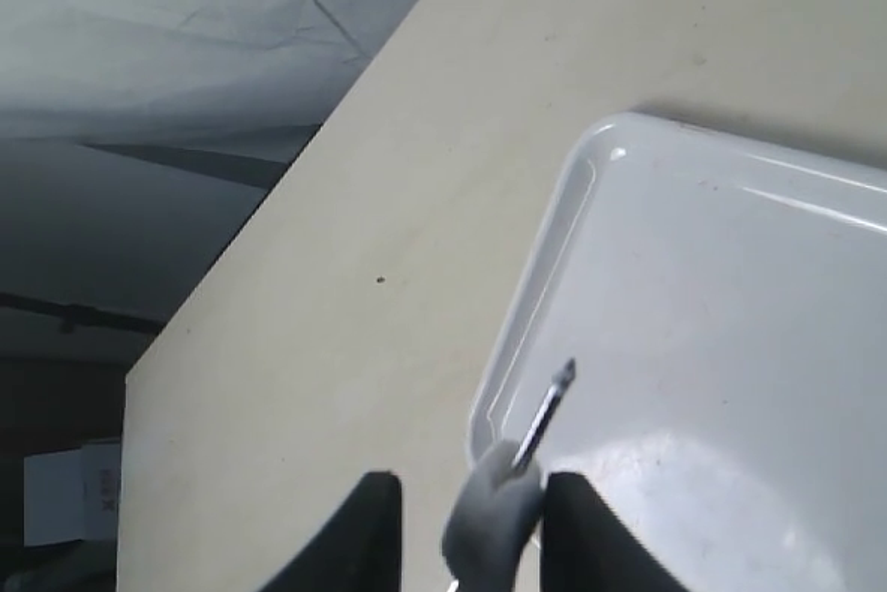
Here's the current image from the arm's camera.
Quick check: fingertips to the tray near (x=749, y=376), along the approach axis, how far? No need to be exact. 15 cm.
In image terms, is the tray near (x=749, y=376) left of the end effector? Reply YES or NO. NO.
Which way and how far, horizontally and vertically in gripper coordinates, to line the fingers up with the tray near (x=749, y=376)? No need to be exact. Right by 10 cm; down by 4 cm.
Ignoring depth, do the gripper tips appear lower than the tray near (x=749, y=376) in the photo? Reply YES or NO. YES.
